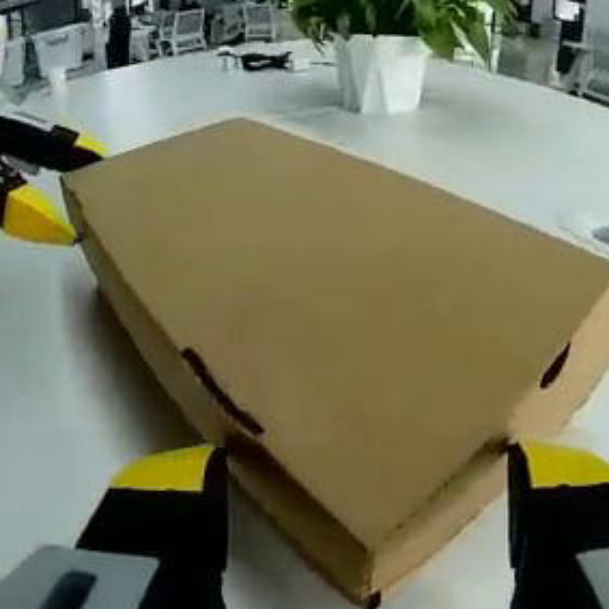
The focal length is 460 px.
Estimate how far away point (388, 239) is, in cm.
17.3
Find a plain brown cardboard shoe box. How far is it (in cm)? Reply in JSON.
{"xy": [356, 328], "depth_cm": 13.3}
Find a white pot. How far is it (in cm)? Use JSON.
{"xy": [379, 65], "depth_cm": 64.5}
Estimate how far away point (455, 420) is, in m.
0.105
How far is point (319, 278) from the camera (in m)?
0.154
